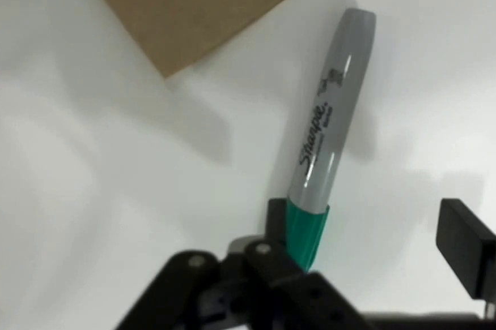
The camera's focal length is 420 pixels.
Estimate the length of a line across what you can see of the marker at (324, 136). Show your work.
Physical size ≈ 1.9 cm
Edge pixels: (305, 132), (344, 142)
Size in pixels = √((344 - 305)² + (142 - 132)²) = 40 px
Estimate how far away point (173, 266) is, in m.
0.112
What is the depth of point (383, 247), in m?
0.237
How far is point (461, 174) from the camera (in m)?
0.222
